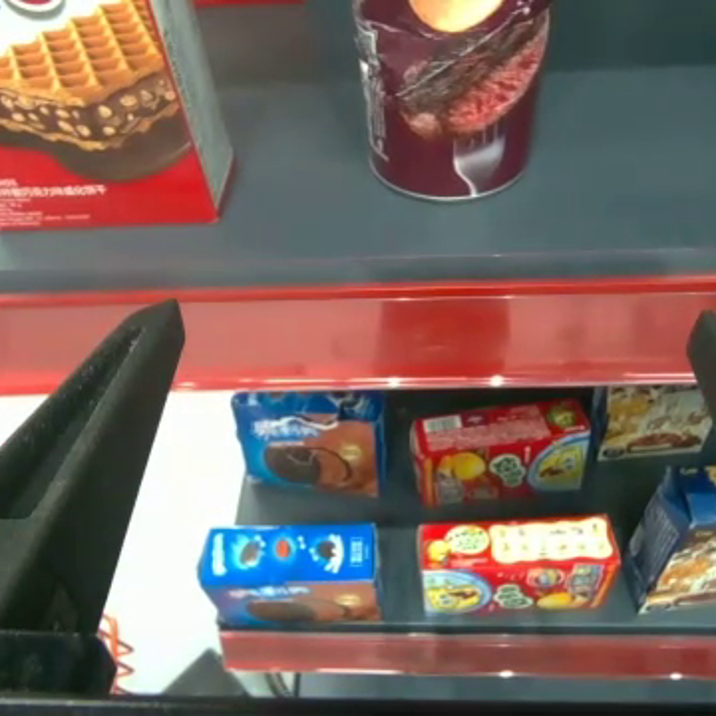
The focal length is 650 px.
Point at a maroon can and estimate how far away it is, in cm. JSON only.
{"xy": [452, 52], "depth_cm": 21.0}
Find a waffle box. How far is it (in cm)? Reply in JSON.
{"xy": [58, 92], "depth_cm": 21.7}
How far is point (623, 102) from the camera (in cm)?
28.8
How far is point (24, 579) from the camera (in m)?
0.072
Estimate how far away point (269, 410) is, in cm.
57.0
